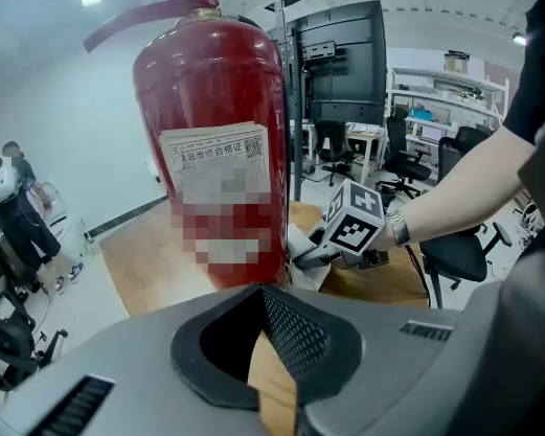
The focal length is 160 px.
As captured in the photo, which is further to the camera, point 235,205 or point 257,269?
point 257,269

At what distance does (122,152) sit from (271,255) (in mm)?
2363

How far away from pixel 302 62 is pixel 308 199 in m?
1.550

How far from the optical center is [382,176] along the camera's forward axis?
7.646ft

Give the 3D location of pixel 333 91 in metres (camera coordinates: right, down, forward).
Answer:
(0.353, -0.689, 0.691)

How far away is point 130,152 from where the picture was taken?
4.712 ft

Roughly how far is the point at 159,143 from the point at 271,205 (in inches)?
3.86

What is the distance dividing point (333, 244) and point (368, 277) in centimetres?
18.8

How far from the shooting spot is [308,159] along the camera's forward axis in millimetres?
1080

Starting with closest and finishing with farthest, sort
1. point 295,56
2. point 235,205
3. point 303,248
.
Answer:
point 235,205 < point 303,248 < point 295,56

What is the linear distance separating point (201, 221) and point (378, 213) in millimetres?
220

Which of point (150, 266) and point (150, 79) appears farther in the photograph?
point (150, 266)

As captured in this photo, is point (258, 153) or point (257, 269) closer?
point (258, 153)

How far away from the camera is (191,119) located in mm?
73

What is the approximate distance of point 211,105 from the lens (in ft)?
0.234

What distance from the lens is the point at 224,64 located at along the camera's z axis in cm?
6.0

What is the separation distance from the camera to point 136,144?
4.773ft

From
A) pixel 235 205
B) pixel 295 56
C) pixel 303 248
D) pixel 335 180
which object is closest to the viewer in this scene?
pixel 235 205

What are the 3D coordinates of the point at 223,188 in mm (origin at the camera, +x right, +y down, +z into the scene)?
(-33, -20, 102)

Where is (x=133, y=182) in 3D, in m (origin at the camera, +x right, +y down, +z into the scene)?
(-1.863, -0.438, 1.631)

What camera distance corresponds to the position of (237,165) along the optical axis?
9.7 cm

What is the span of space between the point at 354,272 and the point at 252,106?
1.260 ft

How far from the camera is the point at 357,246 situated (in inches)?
8.72
